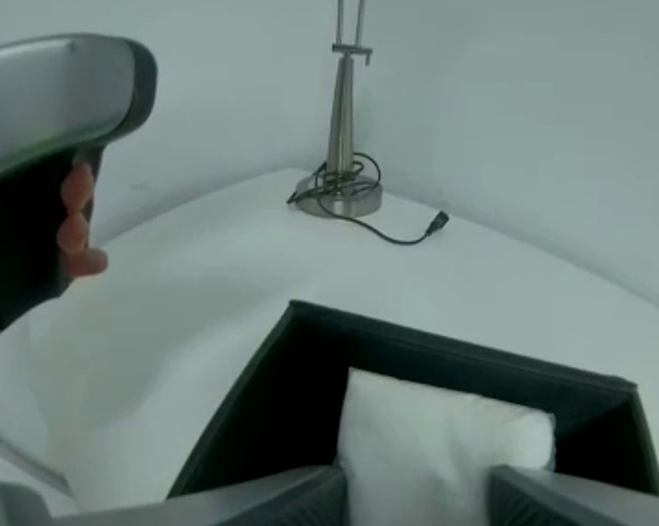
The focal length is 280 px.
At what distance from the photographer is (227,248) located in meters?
0.42

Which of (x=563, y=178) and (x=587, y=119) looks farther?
(x=563, y=178)

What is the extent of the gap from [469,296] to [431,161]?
311mm

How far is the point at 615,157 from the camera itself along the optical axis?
266mm

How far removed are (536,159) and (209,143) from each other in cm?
60.4

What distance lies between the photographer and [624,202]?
0.888ft

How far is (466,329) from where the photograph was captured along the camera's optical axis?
0.26 metres

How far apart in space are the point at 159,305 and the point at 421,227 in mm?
378

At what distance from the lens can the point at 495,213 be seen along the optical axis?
1.451 feet

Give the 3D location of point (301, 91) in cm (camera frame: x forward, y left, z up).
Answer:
(66.1, 8.1, 40.8)

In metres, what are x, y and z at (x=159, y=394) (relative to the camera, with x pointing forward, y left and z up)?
(0.233, 0.162, -0.109)

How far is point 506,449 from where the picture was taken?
80 mm

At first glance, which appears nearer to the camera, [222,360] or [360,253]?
[222,360]

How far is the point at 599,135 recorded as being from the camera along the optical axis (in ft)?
0.91

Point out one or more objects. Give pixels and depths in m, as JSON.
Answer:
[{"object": "dark walls", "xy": [423, 346], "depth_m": 0.122}]

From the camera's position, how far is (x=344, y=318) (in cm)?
14.0

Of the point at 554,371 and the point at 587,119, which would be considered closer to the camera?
the point at 554,371

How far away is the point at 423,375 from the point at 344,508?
0.07 metres
